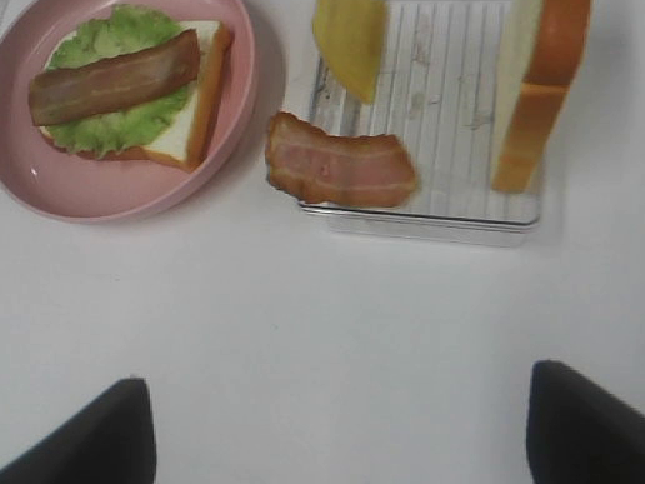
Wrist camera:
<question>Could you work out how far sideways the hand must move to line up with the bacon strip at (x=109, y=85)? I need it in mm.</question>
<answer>Left by 141 mm.</answer>
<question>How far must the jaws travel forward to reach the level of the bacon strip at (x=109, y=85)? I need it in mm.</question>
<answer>336 mm.</answer>
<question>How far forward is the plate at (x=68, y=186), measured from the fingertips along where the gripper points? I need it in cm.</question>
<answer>32.2 cm.</answer>
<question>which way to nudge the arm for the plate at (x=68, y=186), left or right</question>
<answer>Left.</answer>
